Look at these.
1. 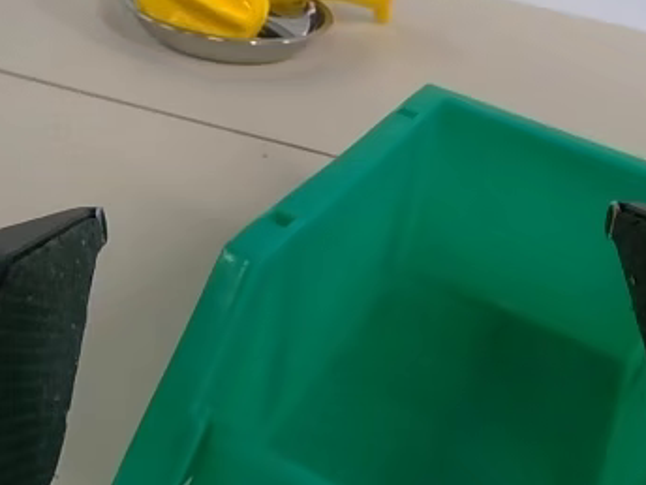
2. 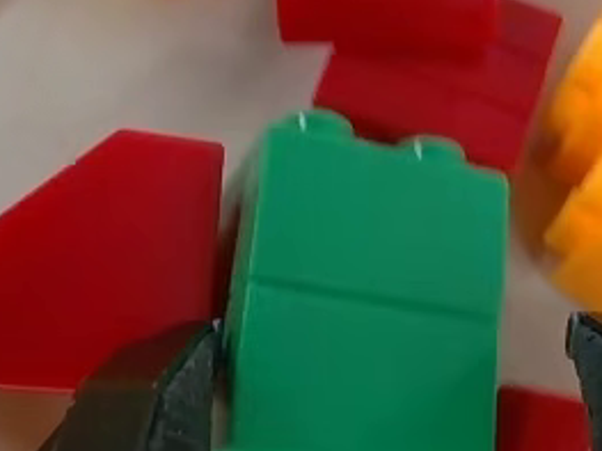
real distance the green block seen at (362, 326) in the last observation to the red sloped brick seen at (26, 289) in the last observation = 3.7 centimetres
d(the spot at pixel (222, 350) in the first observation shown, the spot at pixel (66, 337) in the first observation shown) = 8.6 centimetres
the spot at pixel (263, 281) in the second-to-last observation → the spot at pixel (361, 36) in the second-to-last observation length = 40.6 centimetres
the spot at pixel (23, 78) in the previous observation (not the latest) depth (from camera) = 41.9 centimetres
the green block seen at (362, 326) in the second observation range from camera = 10.1 centimetres
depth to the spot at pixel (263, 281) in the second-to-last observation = 18.3 centimetres
